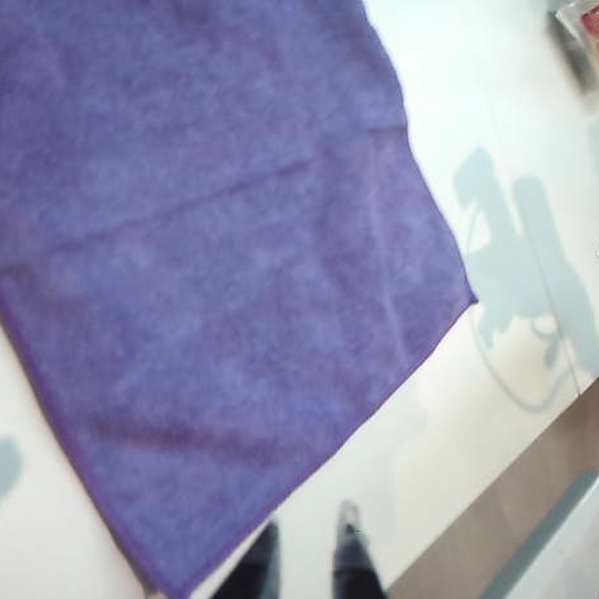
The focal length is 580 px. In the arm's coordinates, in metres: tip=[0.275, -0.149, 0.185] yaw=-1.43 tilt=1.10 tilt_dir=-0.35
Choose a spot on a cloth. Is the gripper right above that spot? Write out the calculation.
Cloth: pixel (190, 258)
Spot straight below the gripper: (23, 544)
Offset right in the image ≈ 0.038 m
Offset up in the image ≈ 0.121 m
Image right, in the arm's axes = (cos(yaw), sin(yaw)) = (cos(-1.43), sin(-1.43)) = (0.140, -0.990)
Image up, in the arm's axes = (-sin(yaw), cos(yaw)) = (0.990, 0.140)
Move = offset right · image right + offset up · image up = 0.038 · (0.140, -0.990) + 0.121 · (0.990, 0.140) = (0.125, -0.021) m
New position = tip + move = (0.275, -0.149) + (0.125, -0.021) = (0.400, -0.170) m
Distance to move = √(0.125² + (-0.021)²) = 0.127 m
Lined up (within 0.02 m)? 0.127 ≥ 0.02, so no
